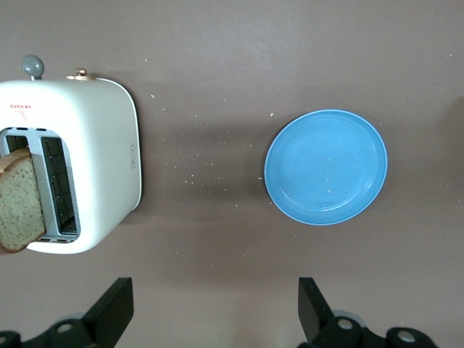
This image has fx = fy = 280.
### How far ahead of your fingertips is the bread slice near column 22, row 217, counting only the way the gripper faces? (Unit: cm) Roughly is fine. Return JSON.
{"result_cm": 16}

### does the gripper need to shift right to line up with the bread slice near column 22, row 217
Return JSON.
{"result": false}

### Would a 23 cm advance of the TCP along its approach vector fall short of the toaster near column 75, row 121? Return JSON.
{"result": false}

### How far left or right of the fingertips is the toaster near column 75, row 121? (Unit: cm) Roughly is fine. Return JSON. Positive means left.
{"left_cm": 17}

